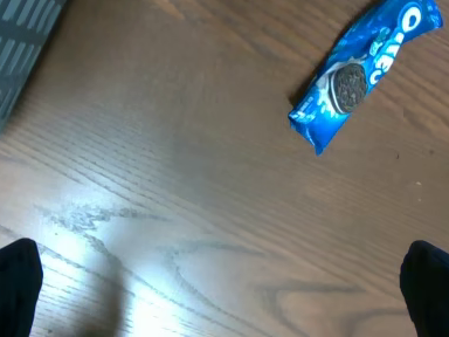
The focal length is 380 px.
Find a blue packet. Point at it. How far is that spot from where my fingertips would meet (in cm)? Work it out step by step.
Where the fingertips would meet: pixel (215, 261), depth: about 9.5 cm
Blue packet: pixel (405, 16), depth: about 34.0 cm
Forward = object depth - fingertip depth = 34.0 - 9.5 = 24.5 cm
Right of the fingertips: about 16.8 cm
Down from the fingertips: about -13.3 cm
Distance = sqrt(forward^2 + right^2 + down^2) = sqrt(24.5^2 + 16.8^2 + (-13.3)^2) = 32.5 cm
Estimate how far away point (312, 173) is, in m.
0.39
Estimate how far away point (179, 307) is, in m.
0.39
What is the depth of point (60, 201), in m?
0.36
